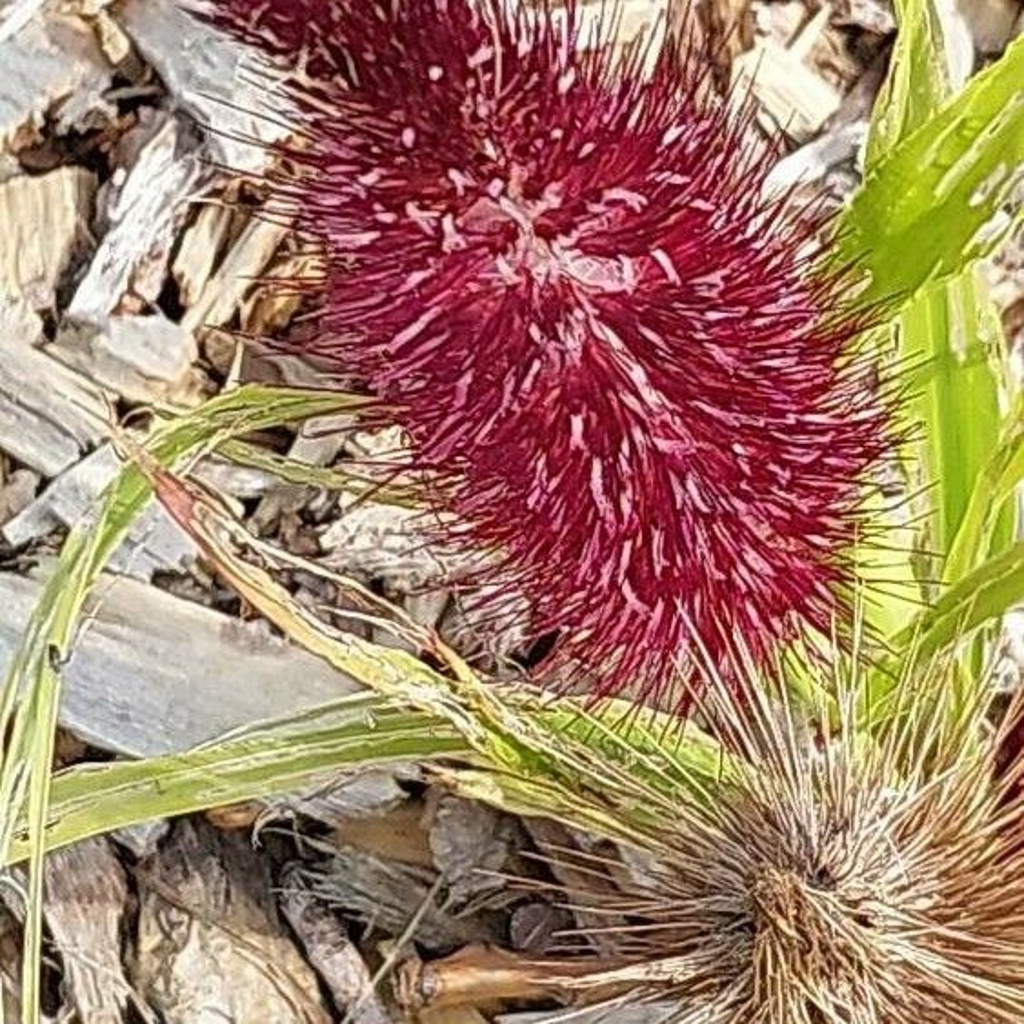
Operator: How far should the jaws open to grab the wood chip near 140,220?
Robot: 0.7 cm
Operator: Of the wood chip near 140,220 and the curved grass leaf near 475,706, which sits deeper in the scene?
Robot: The wood chip
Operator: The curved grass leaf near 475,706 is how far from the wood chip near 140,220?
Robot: 7.1 cm
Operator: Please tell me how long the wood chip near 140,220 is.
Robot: 2.0 cm
